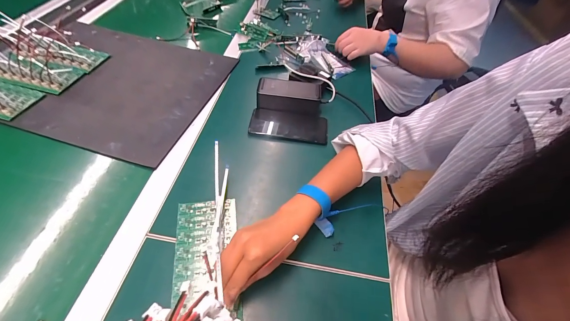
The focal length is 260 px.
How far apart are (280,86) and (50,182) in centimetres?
42.0

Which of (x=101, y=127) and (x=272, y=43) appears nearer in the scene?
(x=101, y=127)

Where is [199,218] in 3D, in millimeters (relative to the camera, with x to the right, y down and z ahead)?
(-127, 86, 381)

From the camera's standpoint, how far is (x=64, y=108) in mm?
494

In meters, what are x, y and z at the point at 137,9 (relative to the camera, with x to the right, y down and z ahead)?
(-0.571, -0.586, 1.000)

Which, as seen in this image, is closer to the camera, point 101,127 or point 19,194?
point 19,194

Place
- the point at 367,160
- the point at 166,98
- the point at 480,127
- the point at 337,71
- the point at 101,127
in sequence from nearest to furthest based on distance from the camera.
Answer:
the point at 480,127 → the point at 367,160 → the point at 101,127 → the point at 166,98 → the point at 337,71

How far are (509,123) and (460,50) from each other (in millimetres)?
519

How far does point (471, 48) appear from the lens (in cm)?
63.6

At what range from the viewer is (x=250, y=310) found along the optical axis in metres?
0.323

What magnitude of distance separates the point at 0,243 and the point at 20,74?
36.8cm

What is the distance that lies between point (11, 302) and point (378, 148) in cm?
50.7

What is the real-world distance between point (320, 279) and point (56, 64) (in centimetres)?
68.9

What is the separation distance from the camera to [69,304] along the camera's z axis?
12.32 inches

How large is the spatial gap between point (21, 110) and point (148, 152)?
267 millimetres

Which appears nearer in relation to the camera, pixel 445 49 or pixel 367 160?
pixel 367 160

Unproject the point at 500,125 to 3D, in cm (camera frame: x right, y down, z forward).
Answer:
(20.3, -3.3, 24.2)

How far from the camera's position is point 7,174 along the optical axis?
40.1 cm

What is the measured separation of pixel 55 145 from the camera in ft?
1.466

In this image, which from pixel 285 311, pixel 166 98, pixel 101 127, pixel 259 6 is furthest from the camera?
pixel 259 6

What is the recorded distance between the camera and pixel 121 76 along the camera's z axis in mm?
564

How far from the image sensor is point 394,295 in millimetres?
409

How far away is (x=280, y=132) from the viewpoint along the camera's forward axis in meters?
0.501
